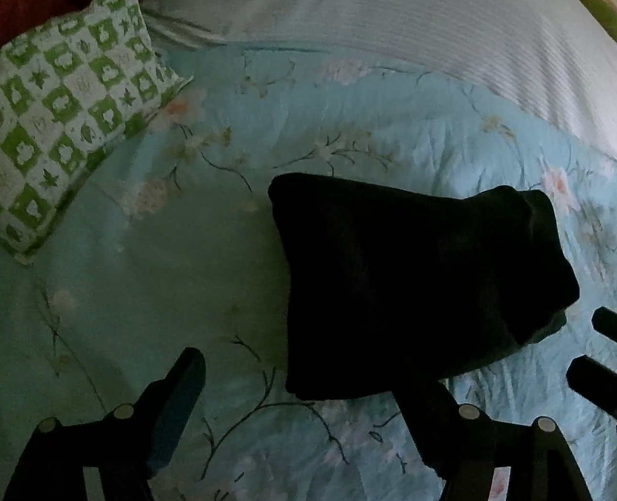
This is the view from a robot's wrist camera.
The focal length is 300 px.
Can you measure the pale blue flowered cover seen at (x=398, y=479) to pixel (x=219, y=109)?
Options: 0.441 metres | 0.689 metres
0.441 metres
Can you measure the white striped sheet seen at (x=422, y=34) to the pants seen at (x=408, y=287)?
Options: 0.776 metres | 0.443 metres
0.443 metres
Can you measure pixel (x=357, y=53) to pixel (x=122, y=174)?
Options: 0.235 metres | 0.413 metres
0.413 metres
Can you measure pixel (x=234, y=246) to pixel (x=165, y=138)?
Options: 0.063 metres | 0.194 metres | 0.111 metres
0.194 metres
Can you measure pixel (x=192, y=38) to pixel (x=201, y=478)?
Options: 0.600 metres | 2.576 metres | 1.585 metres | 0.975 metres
0.600 metres
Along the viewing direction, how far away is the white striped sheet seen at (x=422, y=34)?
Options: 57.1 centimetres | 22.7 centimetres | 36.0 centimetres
36.0 centimetres
